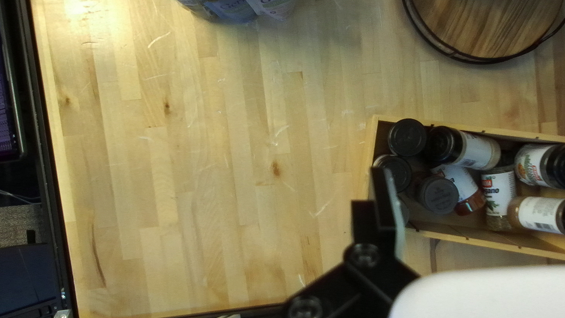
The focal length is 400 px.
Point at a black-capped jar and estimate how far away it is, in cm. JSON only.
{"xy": [556, 165], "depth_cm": 45.3}
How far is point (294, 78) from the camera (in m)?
0.565
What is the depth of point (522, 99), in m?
0.583
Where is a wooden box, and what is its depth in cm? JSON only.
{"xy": [463, 229], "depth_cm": 55.2}
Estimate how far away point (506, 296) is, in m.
0.084
